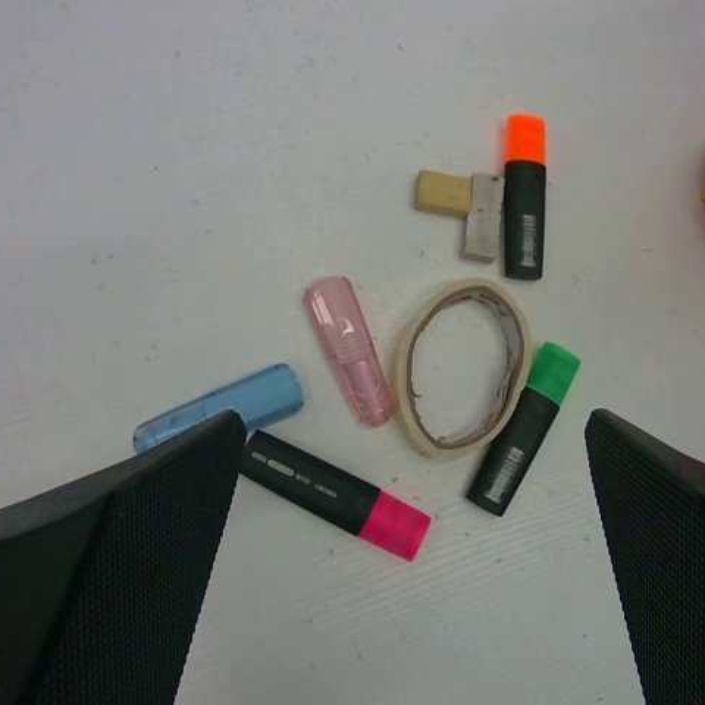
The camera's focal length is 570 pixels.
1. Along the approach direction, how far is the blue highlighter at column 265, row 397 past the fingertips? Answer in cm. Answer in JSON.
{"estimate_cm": 10.0}
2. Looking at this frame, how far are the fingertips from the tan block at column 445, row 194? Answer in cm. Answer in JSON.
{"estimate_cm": 22.9}
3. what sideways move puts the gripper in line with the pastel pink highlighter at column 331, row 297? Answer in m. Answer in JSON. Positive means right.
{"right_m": -0.050}
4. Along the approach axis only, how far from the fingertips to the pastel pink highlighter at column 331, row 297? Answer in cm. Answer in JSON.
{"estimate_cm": 15.2}
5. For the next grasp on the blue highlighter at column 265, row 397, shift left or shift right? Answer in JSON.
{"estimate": "left"}
